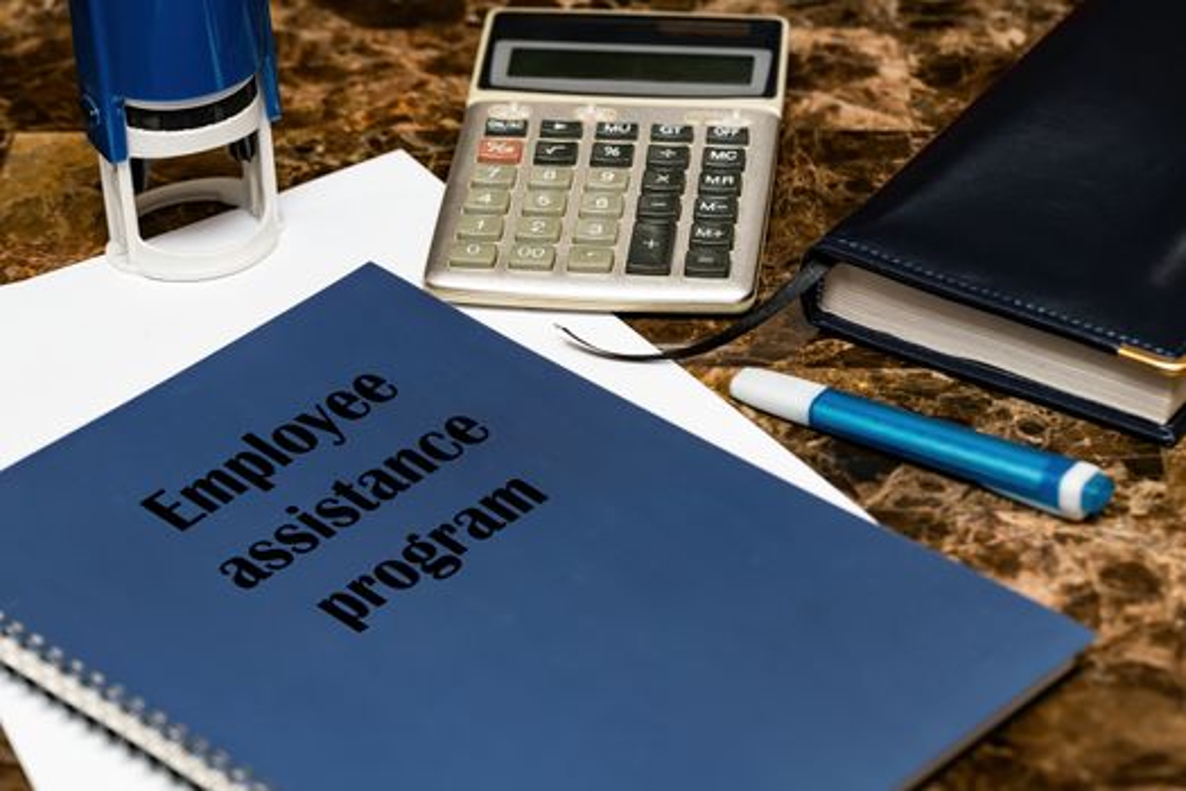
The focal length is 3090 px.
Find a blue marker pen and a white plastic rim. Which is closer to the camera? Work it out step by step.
Blue marker pen: at (934, 441), depth ≈ 92.5 cm
White plastic rim: at (188, 193), depth ≈ 104.4 cm
Comparison: 92.5 < 104.4
Closer to the camera: blue marker pen
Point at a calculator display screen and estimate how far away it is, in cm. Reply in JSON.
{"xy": [633, 55], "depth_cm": 106.1}
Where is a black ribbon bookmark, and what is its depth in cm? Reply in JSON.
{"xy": [724, 335], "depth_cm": 96.3}
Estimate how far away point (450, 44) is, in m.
1.131
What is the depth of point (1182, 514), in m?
0.915
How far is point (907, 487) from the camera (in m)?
0.928
